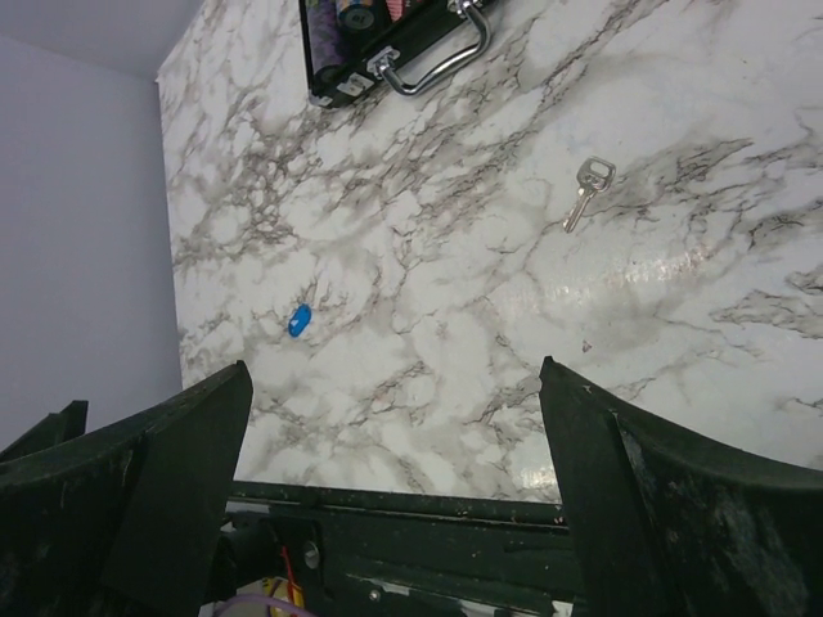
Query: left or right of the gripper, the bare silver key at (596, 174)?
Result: right
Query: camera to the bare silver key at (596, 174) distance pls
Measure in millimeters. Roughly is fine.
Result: 343 millimeters
